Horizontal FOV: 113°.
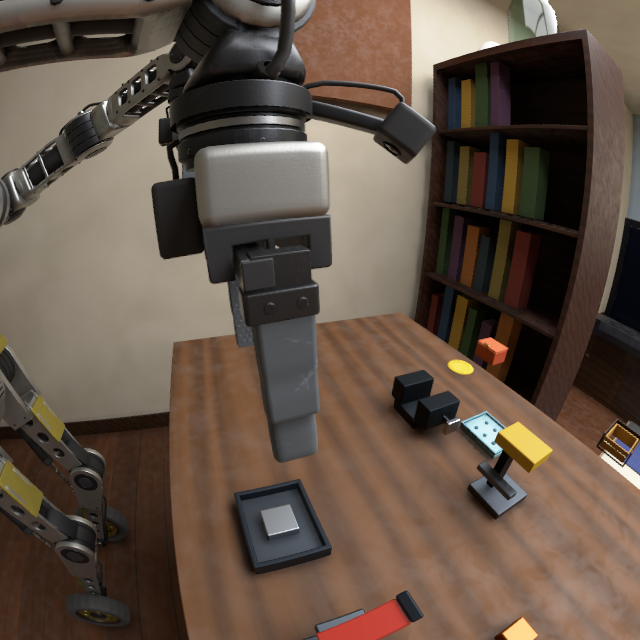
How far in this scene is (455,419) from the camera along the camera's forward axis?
0.41 meters

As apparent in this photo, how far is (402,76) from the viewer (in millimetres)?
1202

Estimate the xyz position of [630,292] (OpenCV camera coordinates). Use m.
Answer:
(2.070, -0.183, 1.458)

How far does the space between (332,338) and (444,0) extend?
6.608 feet

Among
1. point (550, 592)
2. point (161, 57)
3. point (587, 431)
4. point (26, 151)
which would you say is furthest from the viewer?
point (587, 431)

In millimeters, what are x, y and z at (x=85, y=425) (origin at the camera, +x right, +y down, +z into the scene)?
(-1240, 558, 1344)

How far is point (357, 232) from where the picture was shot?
1.51m

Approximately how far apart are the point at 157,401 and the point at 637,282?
117.32 inches

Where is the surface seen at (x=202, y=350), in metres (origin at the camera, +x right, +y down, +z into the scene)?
(-0.250, 0.065, 0.659)

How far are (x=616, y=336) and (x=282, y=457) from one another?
89.59 inches

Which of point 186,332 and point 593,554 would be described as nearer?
point 593,554

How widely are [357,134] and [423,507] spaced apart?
1.46 m

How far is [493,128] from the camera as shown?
3.365 ft

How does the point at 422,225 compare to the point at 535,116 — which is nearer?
the point at 535,116

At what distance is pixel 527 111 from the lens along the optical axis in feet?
3.64

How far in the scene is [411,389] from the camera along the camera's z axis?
1.567 ft

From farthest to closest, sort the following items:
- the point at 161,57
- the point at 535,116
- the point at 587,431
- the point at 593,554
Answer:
the point at 587,431 > the point at 535,116 > the point at 161,57 > the point at 593,554

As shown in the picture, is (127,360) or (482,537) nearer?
(482,537)

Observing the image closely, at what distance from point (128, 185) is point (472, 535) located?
4.751 ft

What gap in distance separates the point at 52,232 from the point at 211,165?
1.44m

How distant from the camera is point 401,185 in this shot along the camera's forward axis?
1.50 meters

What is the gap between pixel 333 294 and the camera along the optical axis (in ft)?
5.24

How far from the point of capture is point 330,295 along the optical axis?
159.5cm
